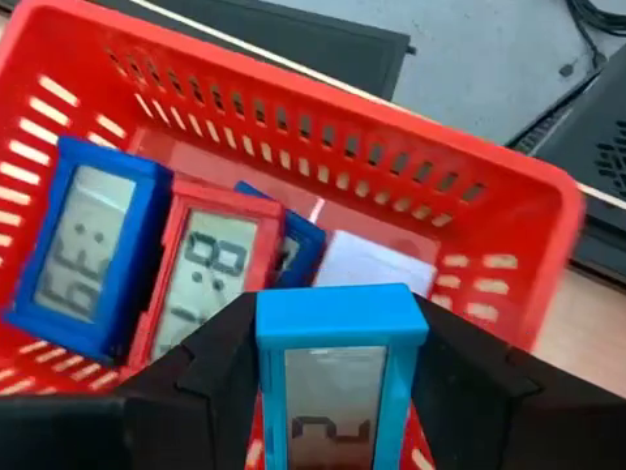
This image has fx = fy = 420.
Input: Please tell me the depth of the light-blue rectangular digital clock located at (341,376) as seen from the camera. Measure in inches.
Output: 3.6 in.
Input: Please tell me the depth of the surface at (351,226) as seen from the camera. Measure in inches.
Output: 6.2 in.
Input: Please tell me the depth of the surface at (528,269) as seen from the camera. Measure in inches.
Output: 4.1 in.
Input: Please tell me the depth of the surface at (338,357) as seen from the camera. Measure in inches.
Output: 3.5 in.
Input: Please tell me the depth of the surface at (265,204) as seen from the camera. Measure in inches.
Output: 5.0 in.
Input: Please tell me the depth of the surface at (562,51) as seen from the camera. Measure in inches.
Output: 41.6 in.
